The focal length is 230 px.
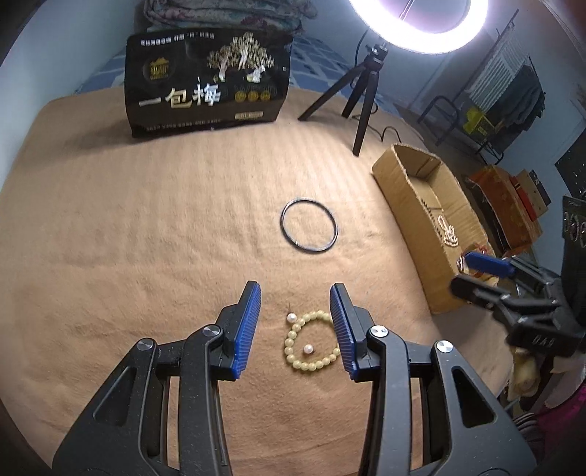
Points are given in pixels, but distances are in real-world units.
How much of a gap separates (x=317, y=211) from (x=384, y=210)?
0.380ft

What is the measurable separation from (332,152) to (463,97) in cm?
240.8

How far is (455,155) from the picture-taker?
5.363ft

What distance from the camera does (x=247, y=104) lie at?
0.288 m

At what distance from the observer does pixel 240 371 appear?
68mm

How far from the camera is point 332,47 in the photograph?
1.217 m

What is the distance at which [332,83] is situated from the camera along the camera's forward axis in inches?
23.02

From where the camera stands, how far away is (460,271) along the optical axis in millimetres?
302

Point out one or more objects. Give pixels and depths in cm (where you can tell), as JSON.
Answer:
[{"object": "black printed bag", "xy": [207, 80], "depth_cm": 23.5}, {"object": "thin dark ring bangle", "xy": [308, 229]}, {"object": "cardboard box", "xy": [414, 194], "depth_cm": 26.5}, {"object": "tripod", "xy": [360, 91]}, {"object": "yellow bead bracelet", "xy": [311, 342]}]

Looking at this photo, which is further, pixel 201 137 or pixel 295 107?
pixel 295 107

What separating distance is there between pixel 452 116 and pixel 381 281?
2161 mm

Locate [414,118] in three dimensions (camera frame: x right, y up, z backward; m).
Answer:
(1.117, 1.040, -1.694)

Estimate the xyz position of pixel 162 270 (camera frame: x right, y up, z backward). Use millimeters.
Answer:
(-122, -37, -183)

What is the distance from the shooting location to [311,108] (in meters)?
0.371

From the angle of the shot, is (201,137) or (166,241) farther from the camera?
(201,137)

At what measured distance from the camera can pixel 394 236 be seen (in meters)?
0.299

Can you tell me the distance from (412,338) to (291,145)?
319 millimetres

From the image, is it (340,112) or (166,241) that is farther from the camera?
(340,112)
